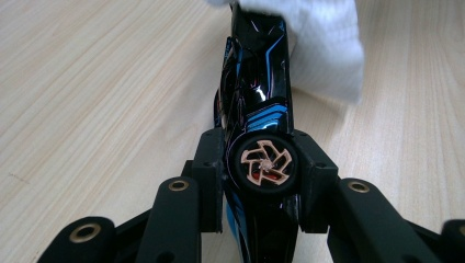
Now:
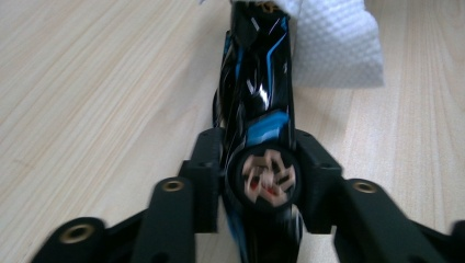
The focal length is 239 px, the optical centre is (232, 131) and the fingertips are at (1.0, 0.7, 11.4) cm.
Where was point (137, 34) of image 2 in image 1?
[141, 51]
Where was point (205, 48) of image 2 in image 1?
[208, 66]
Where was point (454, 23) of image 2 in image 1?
[458, 48]
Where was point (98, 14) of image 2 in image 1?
[104, 31]
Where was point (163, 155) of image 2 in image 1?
[161, 173]
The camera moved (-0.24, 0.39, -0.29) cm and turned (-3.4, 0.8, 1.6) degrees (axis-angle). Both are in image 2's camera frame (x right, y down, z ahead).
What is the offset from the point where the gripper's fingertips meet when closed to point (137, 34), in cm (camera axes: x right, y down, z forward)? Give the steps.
In image 1: (141, 51)
Lens distortion: small
With the camera's turn undone = (141, 51) rotated by (3.4, -0.8, -1.6) degrees = (133, 37)
Disparity in x = 133 - 137 = -4 px, too small to triangulate
Depth by eye ≈ 21.0 cm
Right of the camera = (x - centre x) · depth / focal length = (137 - 232) · 21.0 / 239 = -8.3 cm
Down from the camera = (y - centre y) · depth / focal length = (34 - 131) · 21.0 / 239 = -8.5 cm
Offset = (right, down, depth) - fingertips = (-8.3, -8.5, 21.0) - (1.0, 0.7, 11.4) = (-9.3, -9.2, 9.6) cm
Would closing now pinch that exact spot? no
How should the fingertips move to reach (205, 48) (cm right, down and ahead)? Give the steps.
In image 1: (208, 66)
Lens distortion: small
With the camera's turn undone = (208, 66) rotated by (3.4, -0.8, -1.6) degrees = (202, 51)
Disparity in x = 202 - 205 = -3 px, too small to triangulate
Depth by eye ≈ 19.6 cm
Right of the camera = (x - centre x) · depth / focal length = (205 - 232) · 19.6 / 239 = -2.2 cm
Down from the camera = (y - centre y) · depth / focal length = (48 - 131) · 19.6 / 239 = -6.8 cm
Offset = (right, down, depth) - fingertips = (-2.2, -6.8, 19.6) - (1.0, 0.7, 11.4) = (-3.2, -7.5, 8.2) cm
Would closing now pinch that exact spot? no
